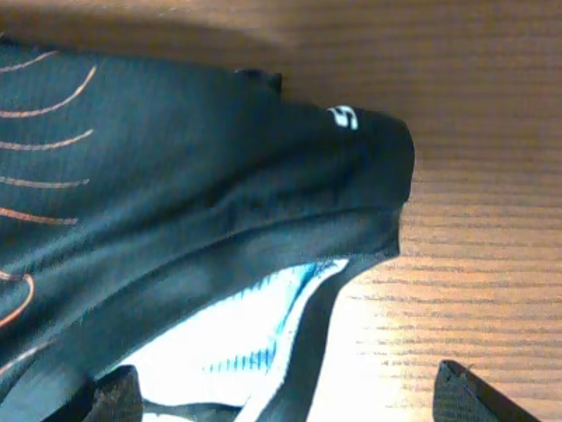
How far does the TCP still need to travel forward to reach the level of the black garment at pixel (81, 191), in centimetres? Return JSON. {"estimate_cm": 4.9}
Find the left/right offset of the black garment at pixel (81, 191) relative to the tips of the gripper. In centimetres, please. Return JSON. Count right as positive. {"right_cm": -5.7}
